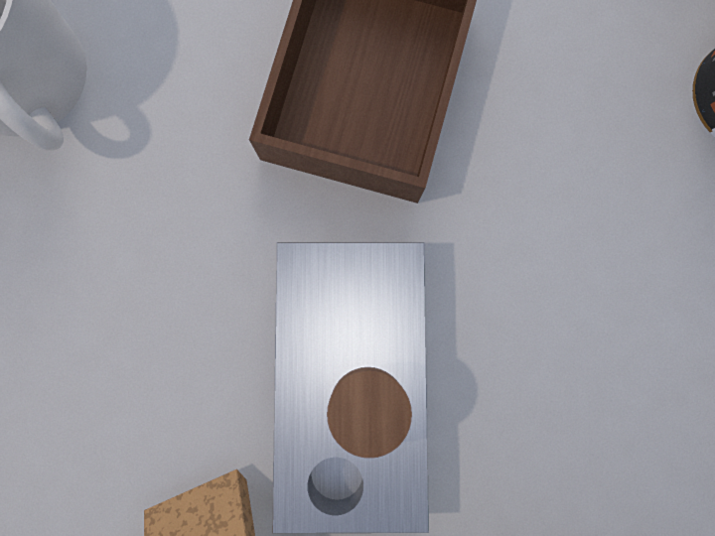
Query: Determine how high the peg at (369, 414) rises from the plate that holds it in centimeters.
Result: 3 centimeters.
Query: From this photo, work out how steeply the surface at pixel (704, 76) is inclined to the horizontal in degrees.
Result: 87°.
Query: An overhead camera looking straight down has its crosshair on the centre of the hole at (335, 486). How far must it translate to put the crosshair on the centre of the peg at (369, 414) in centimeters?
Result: 4 centimeters.
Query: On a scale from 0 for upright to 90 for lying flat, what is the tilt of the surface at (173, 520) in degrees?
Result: 47°.
